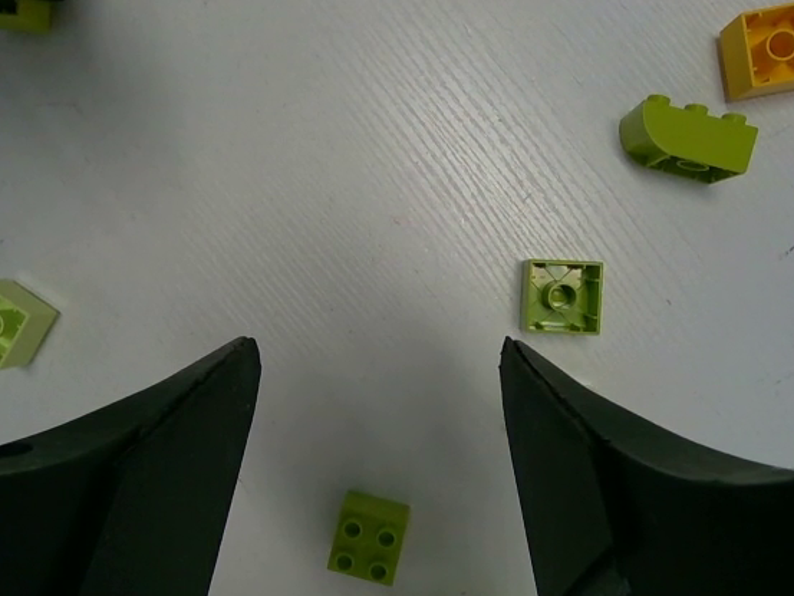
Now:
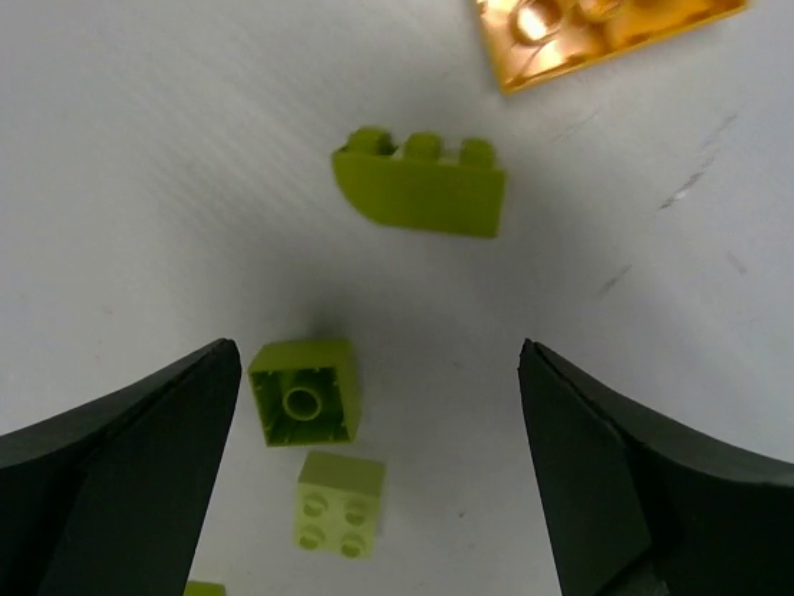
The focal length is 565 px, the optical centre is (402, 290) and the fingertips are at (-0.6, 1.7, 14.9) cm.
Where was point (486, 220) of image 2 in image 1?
[740, 158]
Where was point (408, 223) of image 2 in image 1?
[682, 156]
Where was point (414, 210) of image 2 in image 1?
[691, 144]
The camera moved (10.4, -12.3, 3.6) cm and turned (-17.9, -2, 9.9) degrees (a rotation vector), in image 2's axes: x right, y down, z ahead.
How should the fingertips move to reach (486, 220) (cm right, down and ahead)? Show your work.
In image 1: (740, 158)
Lens distortion: small
With the camera's turn undone = (740, 158) rotated by (17.9, 2, -9.9) degrees = (774, -129)
Parallax in y = -129 − 220 = -349 px
Pixels from centre = -129 − 290 = -419 px
Depth = (focal length × move down − pixels from centre × move ahead) ÷ parallax = (565 × (-12.3) − (-419) × 3.6) ÷ (-349) = (-6949.5 − (-1508.4)) ÷ (-349) = -5441.1 ÷ (-349) = 15.6 cm
Right of the camera = (x − centre x) × depth ÷ focal length = (486 − 402) × 15.6 ÷ 565 = 2.3 cm
Down from the camera = (y − centre y) × depth ÷ focal length = (220 − 290) × 15.6 ÷ 565 = -1.9 cm
From the fingertips = (right, down, depth) − fingertips = (2.3, -1.9, 15.6) − (-0.6, 1.7, 14.9) = (2.9, -3.6, 0.7) cm
Would closing now pinch that exact spot? no
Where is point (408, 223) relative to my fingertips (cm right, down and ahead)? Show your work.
In image 1: (682, 156)
Lens distortion: small
With the camera's turn undone = (682, 156) rotated by (17.9, 2, -9.9) degrees = (704, -117)
Parallax in y = -117 − 223 = -340 px
Pixels from centre = -117 − 290 = -407 px
Depth = (focal length × move down − pixels from centre × move ahead) ÷ parallax = (565 × (-12.3) − (-407) × 3.6) ÷ (-340) = (-6949.5 − (-1465.2)) ÷ (-340) = -5484.3 ÷ (-340) = 16.1 cm
Right of the camera = (x − centre x) × depth ÷ focal length = (408 − 402) × 16.1 ÷ 565 = 0.2 cm
Down from the camera = (y − centre y) × depth ÷ focal length = (223 − 290) × 16.1 ÷ 565 = -1.9 cm
From the fingertips = (right, down, depth) − fingertips = (0.2, -1.9, 16.1) − (-0.6, 1.7, 14.9) = (0.8, -3.6, 1.2) cm
Would closing now pinch that exact spot? no
